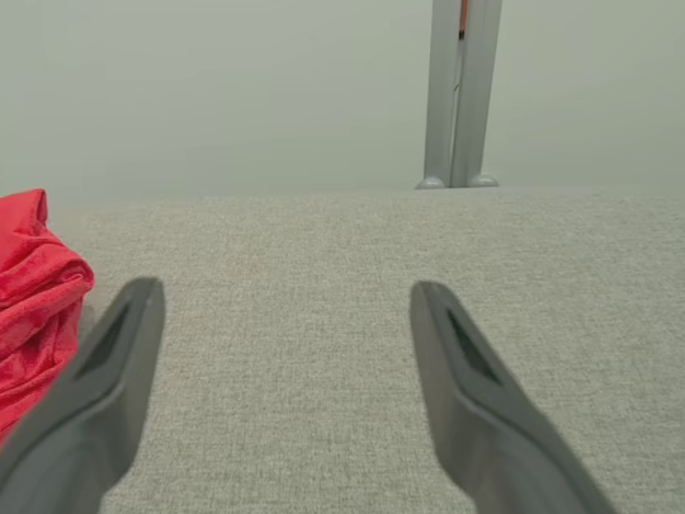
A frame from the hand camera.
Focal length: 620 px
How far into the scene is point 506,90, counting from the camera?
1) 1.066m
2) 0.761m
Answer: 2)
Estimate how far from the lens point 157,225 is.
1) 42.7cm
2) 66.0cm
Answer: 1)
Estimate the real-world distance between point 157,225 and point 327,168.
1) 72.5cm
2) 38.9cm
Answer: 2)
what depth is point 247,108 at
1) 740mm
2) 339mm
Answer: 1)
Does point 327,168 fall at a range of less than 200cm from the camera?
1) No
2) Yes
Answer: 2)
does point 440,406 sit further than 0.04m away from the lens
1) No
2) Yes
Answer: 2)
